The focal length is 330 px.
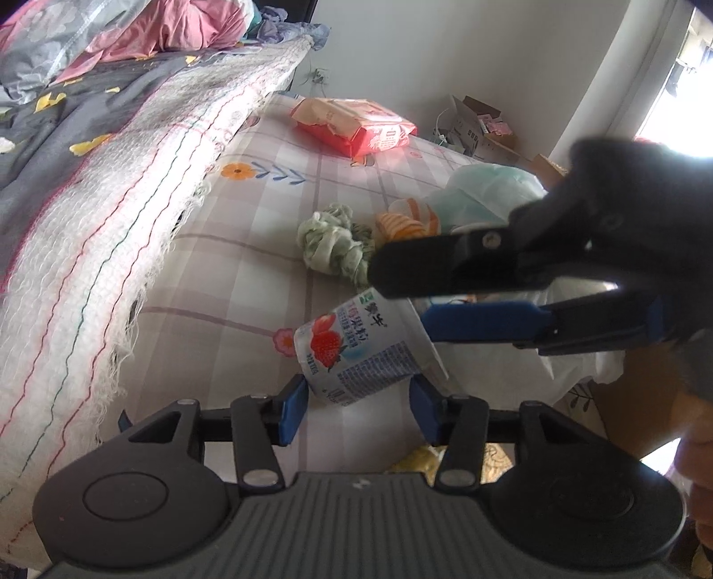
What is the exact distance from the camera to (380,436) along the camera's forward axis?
0.181 meters

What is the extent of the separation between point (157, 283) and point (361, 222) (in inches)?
7.81

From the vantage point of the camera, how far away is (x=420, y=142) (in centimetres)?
58.4

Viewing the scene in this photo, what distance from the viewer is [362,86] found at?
5.309ft

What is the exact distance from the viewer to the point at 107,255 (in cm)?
12.5

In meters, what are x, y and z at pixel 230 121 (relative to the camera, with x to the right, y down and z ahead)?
(-0.128, -0.181, 0.274)

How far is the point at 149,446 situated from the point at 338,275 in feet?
0.671

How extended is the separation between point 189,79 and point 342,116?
0.963ft

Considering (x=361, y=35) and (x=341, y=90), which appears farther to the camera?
(x=341, y=90)

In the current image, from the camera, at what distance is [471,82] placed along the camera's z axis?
160.8cm

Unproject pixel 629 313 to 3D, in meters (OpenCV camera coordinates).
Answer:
(0.114, 0.004, 0.106)

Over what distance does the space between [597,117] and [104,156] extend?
196.2cm

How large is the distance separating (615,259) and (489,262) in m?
0.036

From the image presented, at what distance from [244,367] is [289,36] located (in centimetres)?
136.9

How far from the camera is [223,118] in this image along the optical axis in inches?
10.23

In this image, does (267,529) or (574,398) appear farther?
(574,398)

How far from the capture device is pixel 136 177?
15.9 centimetres

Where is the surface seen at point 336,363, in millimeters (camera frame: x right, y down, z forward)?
(-10, 24, 132)

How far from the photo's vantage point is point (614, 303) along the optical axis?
113 mm

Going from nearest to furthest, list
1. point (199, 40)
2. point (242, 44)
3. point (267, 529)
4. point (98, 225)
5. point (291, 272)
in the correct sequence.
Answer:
1. point (267, 529)
2. point (98, 225)
3. point (291, 272)
4. point (199, 40)
5. point (242, 44)

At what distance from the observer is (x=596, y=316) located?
0.118 metres

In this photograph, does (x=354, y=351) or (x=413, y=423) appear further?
(x=413, y=423)

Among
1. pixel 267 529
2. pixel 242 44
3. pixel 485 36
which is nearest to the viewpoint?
pixel 267 529
